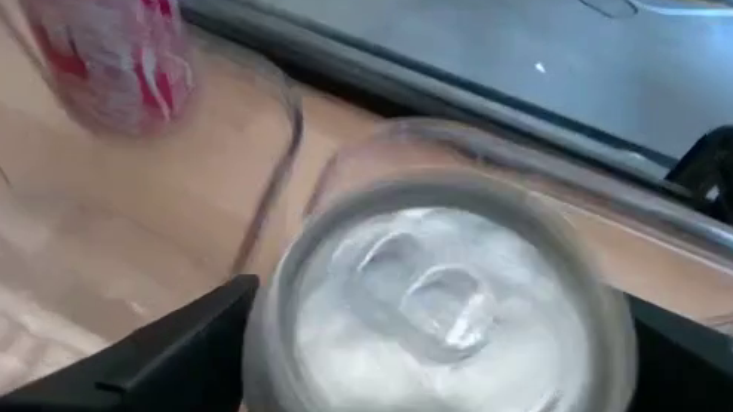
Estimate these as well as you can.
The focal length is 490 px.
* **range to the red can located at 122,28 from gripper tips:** 7.2 in
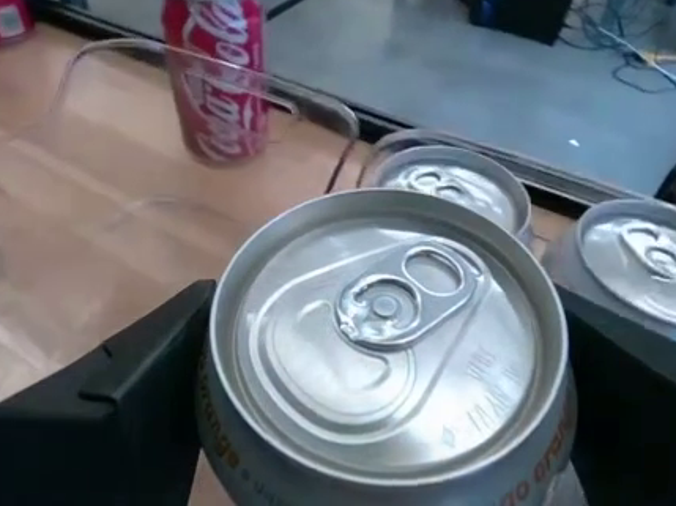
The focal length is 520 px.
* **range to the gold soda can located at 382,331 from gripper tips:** 1.2 in
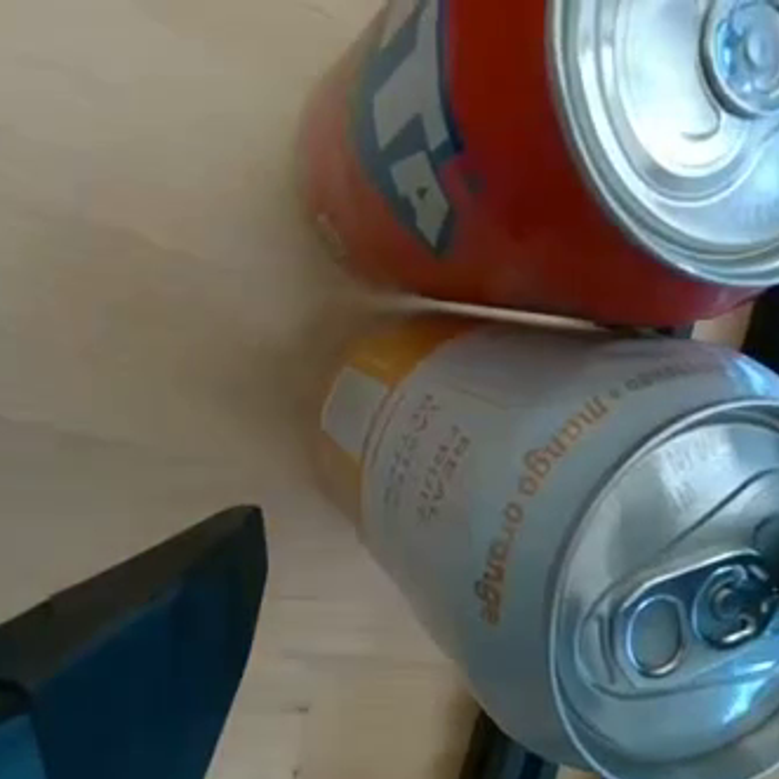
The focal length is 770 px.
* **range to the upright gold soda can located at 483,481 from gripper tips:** 0.6 in
